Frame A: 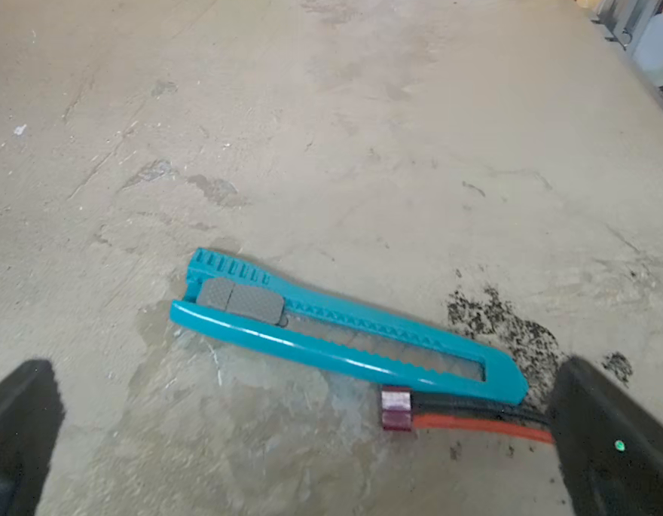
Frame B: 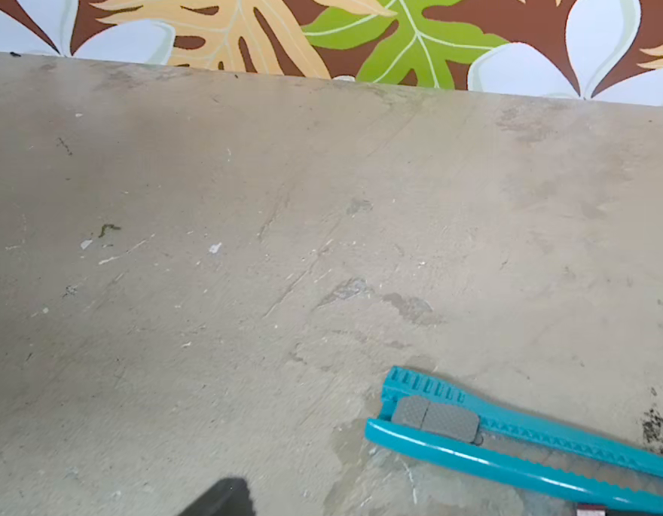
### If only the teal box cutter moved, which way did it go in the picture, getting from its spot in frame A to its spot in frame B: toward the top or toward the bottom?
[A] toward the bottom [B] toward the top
[A]

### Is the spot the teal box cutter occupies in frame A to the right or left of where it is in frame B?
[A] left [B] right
[A]

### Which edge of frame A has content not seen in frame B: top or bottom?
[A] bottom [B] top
[A]

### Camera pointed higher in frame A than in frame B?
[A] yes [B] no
[B]

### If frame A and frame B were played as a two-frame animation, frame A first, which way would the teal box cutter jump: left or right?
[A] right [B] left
[A]

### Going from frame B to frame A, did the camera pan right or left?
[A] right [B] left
[A]

